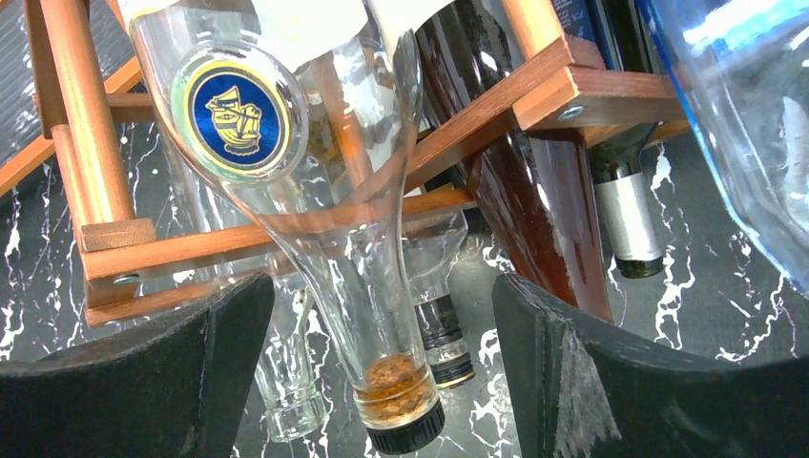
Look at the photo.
Euclidean distance to the blue bottle at pixel (745, 114) from fingertips ... 0.122 meters.
the dark brown bottle at pixel (545, 219) along-axis offset from the gripper tips ... 0.042 meters.
fingers to the rack at pixel (90, 143) forward along the gripper's axis ... 0.033 meters.
required lateral move for the rack at pixel (90, 143) ... Left.
end effector lateral offset to the dark brown bottle at pixel (545, 219) ... Right: 0.072 meters.
